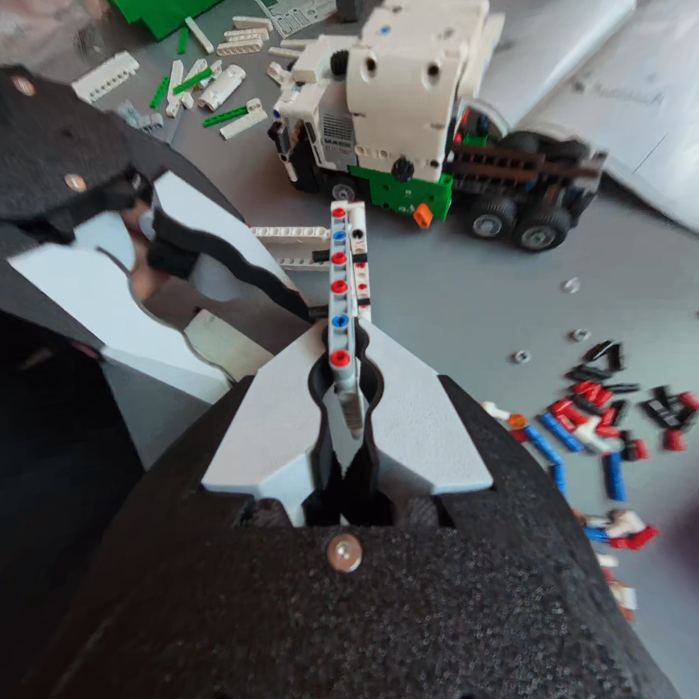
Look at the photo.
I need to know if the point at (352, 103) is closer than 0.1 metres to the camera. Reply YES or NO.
NO
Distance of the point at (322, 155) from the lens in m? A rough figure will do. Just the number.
0.20
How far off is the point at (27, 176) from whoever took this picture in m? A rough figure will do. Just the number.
0.11
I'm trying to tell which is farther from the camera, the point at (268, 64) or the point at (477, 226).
point at (268, 64)
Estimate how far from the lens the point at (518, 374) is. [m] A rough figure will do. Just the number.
0.18
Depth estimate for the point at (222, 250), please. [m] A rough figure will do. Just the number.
0.15
